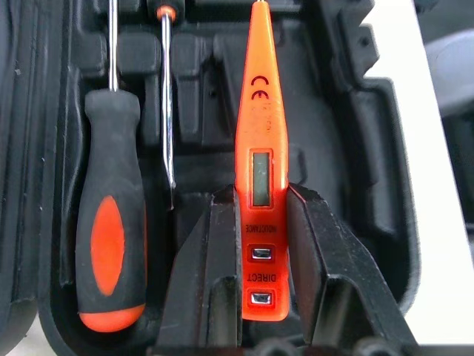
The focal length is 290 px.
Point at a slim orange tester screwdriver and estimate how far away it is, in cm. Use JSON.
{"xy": [261, 148], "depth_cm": 9.1}
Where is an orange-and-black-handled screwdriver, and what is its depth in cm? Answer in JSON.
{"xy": [112, 245], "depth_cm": 10.0}
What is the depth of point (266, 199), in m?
0.090
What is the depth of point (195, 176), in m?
0.128
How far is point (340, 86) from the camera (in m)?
0.136
